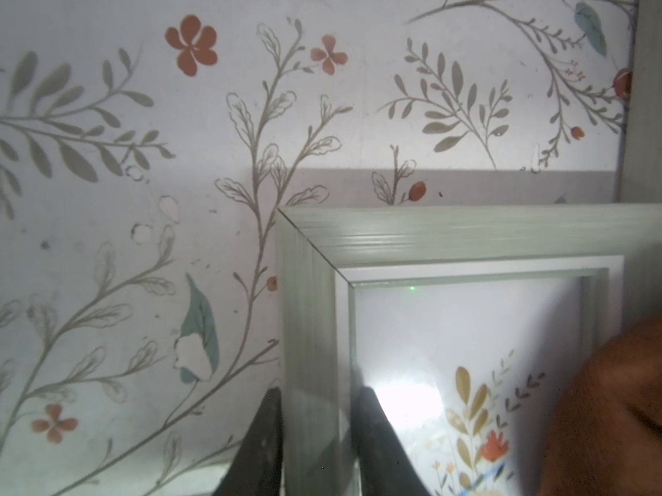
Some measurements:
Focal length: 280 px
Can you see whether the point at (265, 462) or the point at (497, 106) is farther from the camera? the point at (497, 106)
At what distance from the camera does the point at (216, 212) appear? 3.7 in
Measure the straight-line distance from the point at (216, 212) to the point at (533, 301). 4.7 in
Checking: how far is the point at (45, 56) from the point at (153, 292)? 2.9 in
